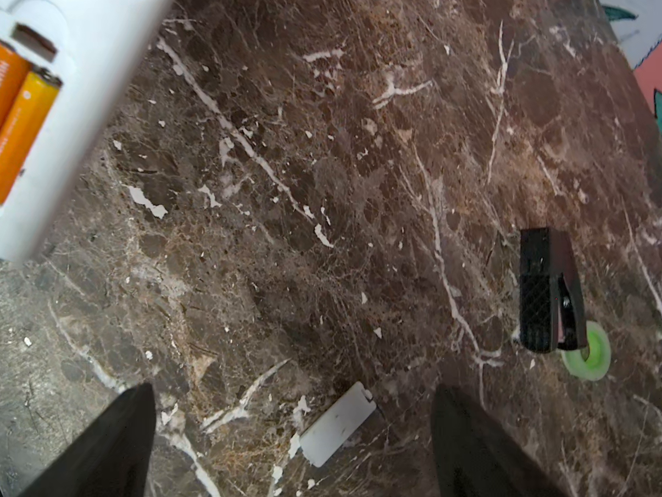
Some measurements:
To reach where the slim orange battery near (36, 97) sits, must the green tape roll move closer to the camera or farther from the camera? closer
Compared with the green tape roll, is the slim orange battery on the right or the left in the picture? left
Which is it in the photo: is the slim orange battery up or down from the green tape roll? up
